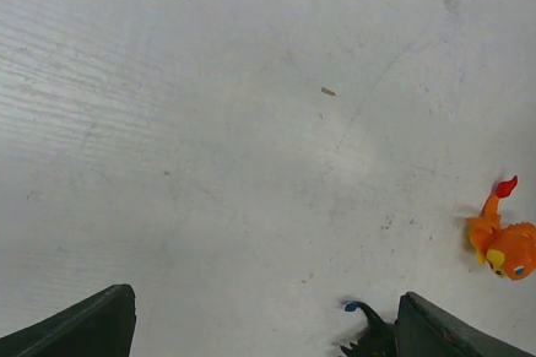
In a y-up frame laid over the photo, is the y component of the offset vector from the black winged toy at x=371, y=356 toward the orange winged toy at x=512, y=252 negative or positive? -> Positive
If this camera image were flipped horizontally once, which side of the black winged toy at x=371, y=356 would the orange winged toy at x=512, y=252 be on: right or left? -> Left
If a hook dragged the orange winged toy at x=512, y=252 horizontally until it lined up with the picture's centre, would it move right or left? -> Left
